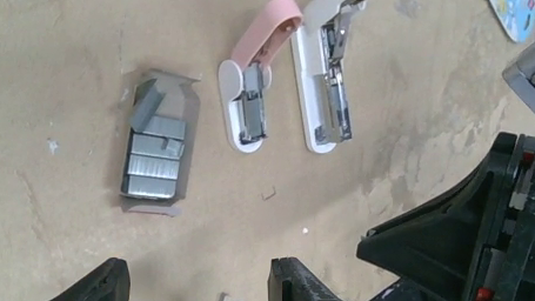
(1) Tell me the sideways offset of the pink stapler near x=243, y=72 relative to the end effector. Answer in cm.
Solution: Right: 1.6 cm
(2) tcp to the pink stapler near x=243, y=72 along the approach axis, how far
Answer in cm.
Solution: About 19.8 cm
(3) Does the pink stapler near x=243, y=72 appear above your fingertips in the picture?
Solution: Yes
